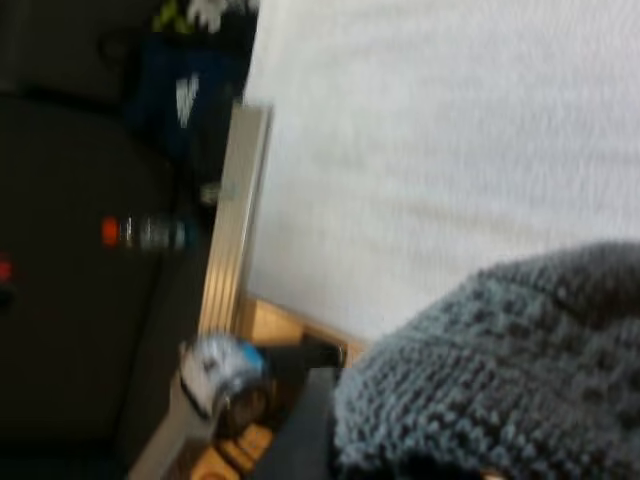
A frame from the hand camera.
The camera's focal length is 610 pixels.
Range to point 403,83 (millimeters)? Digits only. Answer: 625
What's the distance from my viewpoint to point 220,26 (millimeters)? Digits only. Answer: 1413
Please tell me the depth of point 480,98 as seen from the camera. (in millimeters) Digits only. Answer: 545
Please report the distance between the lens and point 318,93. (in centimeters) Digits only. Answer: 74.0
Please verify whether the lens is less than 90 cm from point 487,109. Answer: Yep
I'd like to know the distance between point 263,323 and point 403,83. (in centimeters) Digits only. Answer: 35.1
